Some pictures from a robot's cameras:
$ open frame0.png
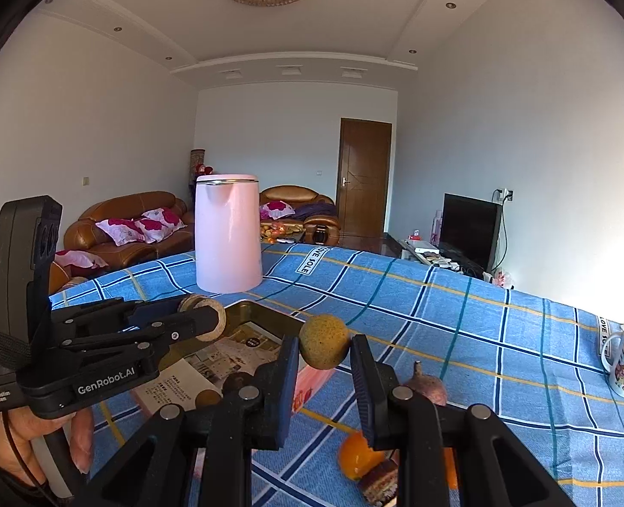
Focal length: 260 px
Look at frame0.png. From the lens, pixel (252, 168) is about four hundred twenty-four centimetres away.
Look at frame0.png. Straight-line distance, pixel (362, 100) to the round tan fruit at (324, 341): four hundred seventy-five centimetres.
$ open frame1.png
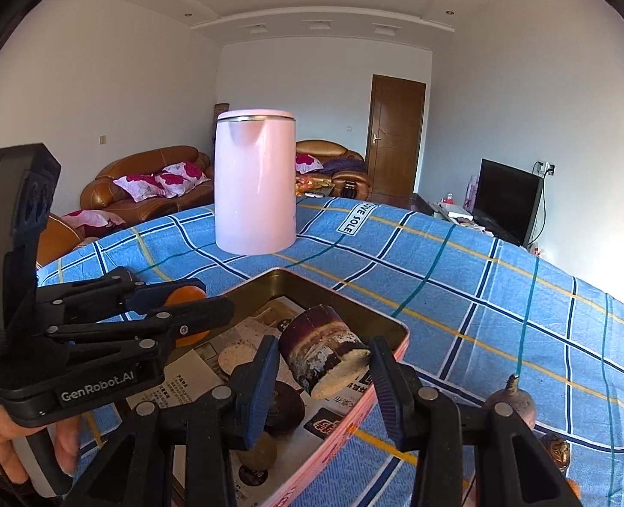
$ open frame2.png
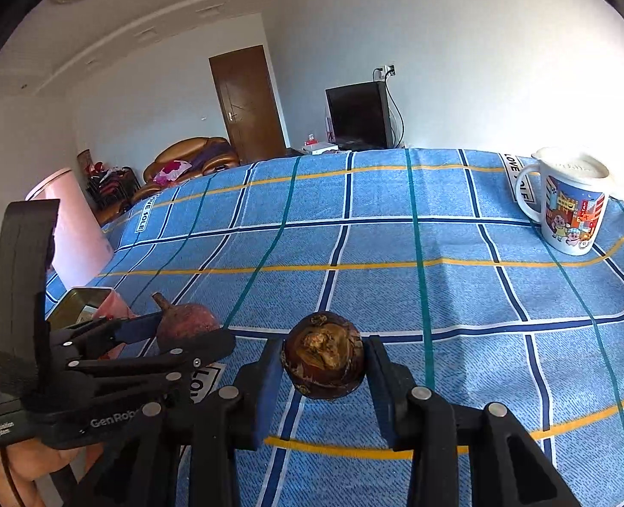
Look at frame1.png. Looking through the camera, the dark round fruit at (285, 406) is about fifteen centimetres away.
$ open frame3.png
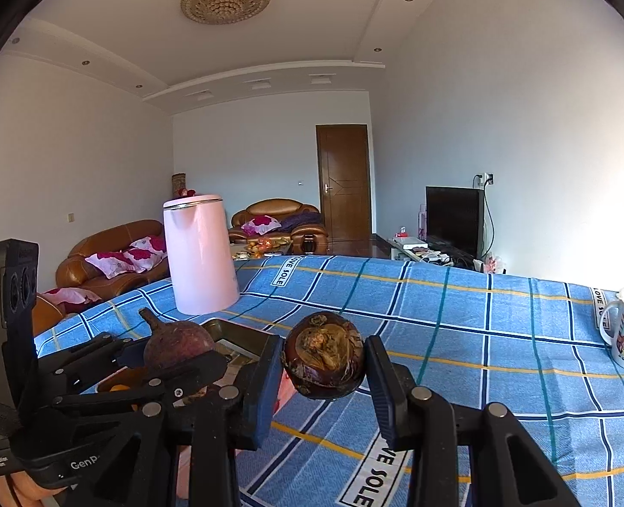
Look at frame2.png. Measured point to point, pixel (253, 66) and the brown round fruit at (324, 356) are four hundred sixty-five centimetres apart.
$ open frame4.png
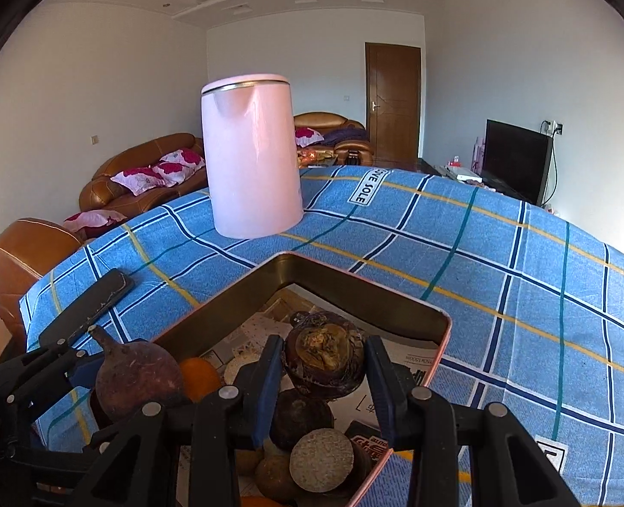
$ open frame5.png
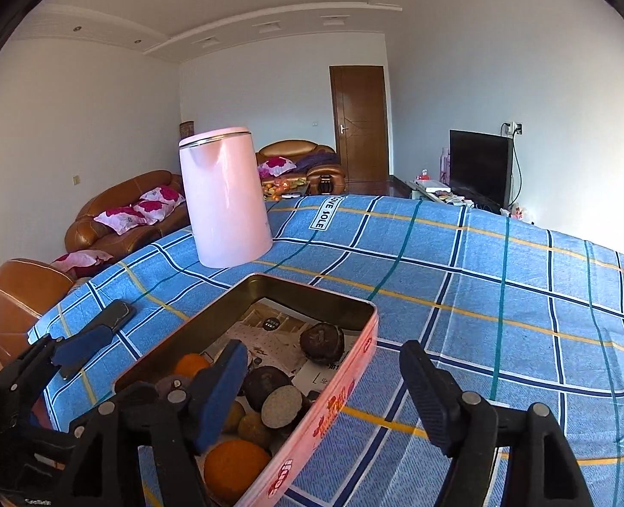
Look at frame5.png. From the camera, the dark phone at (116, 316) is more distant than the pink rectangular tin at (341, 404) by twelve centimetres.
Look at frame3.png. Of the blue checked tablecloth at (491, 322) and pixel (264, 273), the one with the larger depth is pixel (264, 273).
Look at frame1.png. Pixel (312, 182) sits two hundred ninety-five centimetres from the camera.
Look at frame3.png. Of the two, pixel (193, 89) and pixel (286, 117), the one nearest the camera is pixel (193, 89).
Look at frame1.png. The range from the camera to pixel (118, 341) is eight centimetres.
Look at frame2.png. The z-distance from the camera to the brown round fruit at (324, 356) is ten centimetres.
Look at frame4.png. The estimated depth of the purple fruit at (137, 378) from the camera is nine centimetres.
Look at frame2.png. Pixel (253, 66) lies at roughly three hundred forty-two centimetres from the camera.
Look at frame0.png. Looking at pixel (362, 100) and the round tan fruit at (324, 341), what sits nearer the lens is the round tan fruit at (324, 341).
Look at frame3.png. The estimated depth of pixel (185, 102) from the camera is three hundred sixty-two centimetres.
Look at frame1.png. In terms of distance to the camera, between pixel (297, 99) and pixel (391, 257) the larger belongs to pixel (297, 99).
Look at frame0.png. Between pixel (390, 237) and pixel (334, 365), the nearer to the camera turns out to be pixel (334, 365).
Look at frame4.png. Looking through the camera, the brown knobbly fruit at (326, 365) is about ten centimetres away.
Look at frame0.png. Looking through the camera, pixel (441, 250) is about two hundred six centimetres away.
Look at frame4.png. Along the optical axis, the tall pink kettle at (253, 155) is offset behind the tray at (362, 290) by eleven centimetres.
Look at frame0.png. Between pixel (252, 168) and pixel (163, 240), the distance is two hundred thirty-five centimetres.
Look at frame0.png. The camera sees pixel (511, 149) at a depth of one hundred twenty-seven centimetres.
